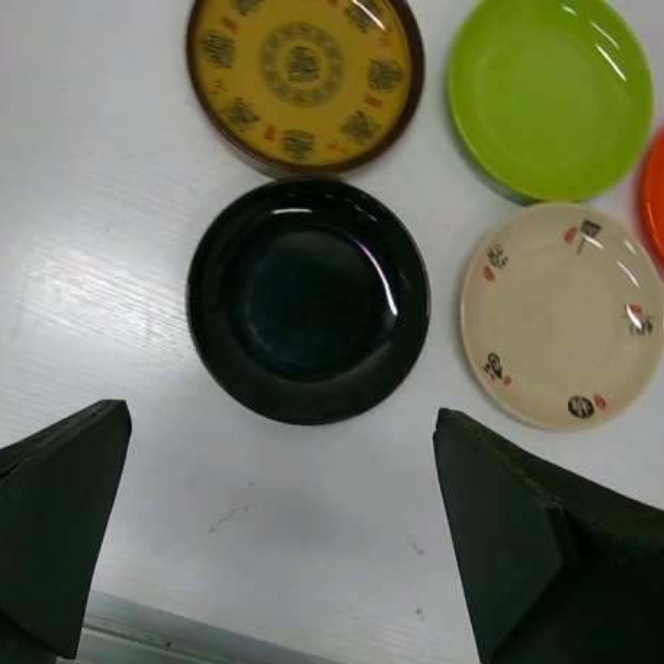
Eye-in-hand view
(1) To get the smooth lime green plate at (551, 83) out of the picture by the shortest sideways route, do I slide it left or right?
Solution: right
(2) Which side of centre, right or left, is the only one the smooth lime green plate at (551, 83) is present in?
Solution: right
